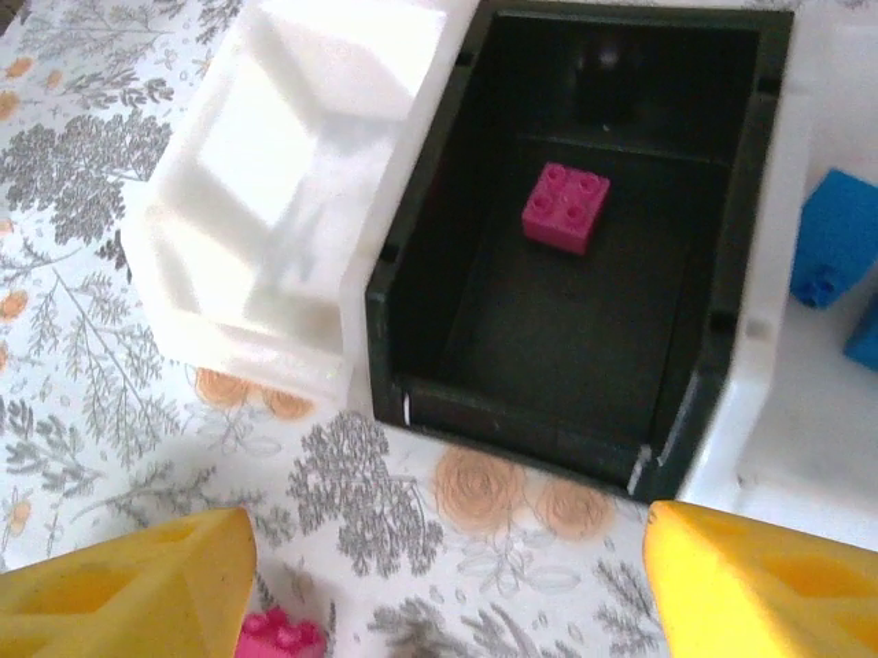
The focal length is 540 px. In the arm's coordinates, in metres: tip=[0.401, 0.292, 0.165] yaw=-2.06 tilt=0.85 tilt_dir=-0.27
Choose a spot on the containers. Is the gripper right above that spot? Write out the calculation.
Containers: at (259, 274)
Where the gripper would land: (530, 539)
Error right in the picture ≈ -0.140 m
Error up in the picture ≈ 0.140 m
Picture right, in the arm's axes = (cos(yaw), sin(yaw)) = (cos(-2.06), sin(-2.06)) = (-0.470, -0.883)
Picture up, in the arm's axes = (-sin(yaw), cos(yaw)) = (0.883, -0.470)
Move = error right · picture right + error up · picture up = -0.140 · (-0.470, -0.883) + 0.140 · (0.883, -0.470) = (0.189, 0.058) m
Target = tip + move = (0.401, 0.292) + (0.189, 0.058) = (0.590, 0.350) m
Distance to move = √(0.189² + 0.058²) = 0.198 m
Lined up (within 0.02 m)? 0.198 ≥ 0.02, so no
